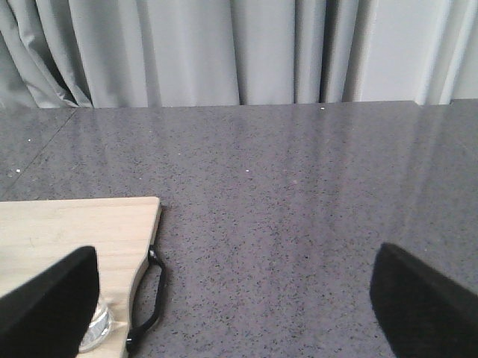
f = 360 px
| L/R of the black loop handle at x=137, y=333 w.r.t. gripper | Left. |
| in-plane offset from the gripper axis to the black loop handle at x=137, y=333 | Left by 8.5 centimetres, down by 16.1 centimetres. |
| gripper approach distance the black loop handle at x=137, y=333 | 13.9 centimetres. |
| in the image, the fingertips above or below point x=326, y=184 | Below. |
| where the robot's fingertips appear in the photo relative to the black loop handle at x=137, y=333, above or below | Above. |
